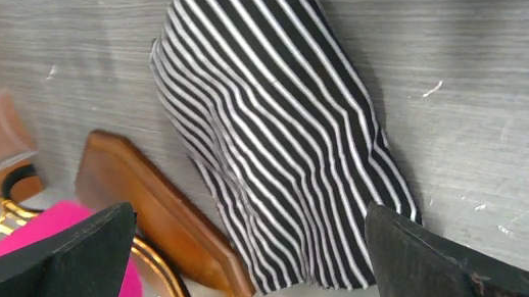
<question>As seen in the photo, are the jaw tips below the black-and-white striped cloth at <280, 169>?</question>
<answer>yes</answer>
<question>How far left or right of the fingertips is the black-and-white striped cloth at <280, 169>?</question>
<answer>1.9 cm right</answer>
